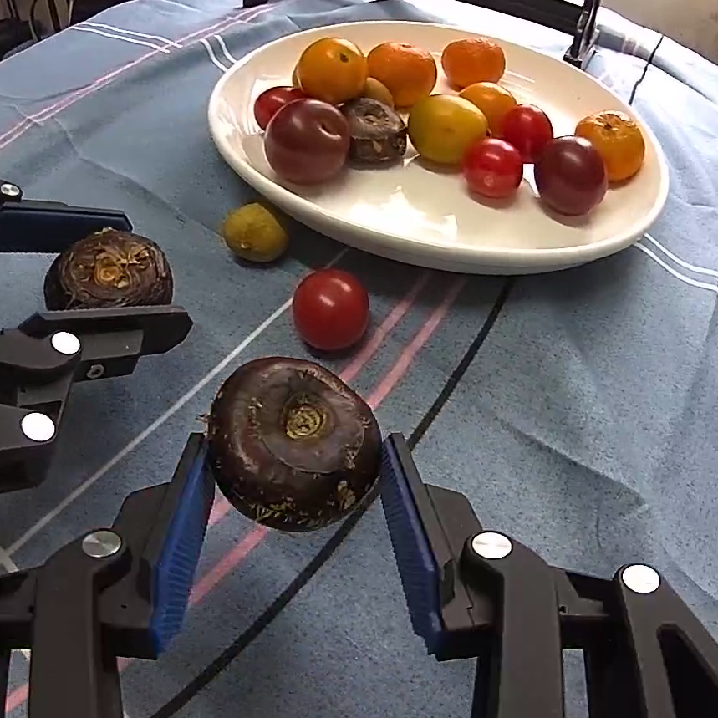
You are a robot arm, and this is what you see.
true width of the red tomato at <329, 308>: 2.7 cm
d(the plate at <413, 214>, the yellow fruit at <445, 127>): 5.0 cm
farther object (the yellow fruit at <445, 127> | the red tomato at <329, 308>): the yellow fruit
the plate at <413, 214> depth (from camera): 23.1 cm
